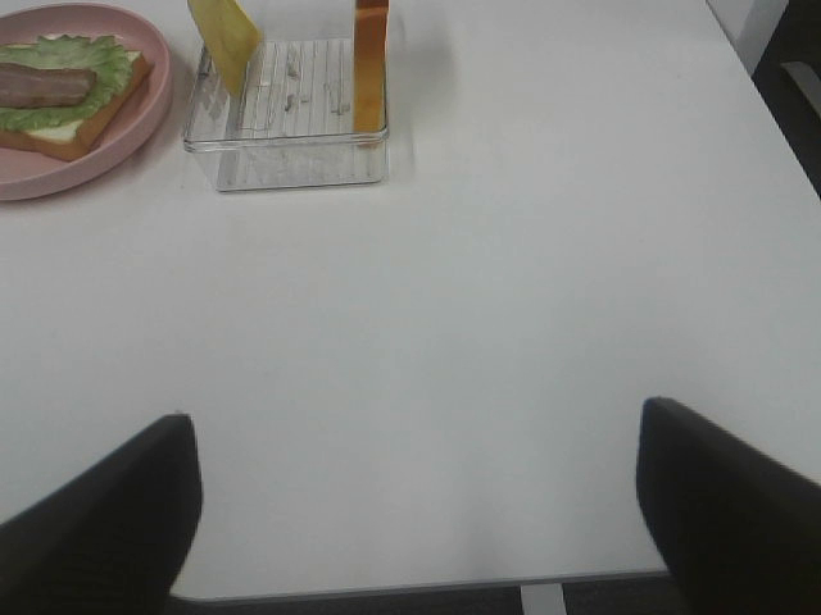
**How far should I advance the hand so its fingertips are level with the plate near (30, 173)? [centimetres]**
Roughly 35.3cm ahead of the tips.

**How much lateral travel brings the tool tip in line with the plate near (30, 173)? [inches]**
My estimate is 10.1in left.

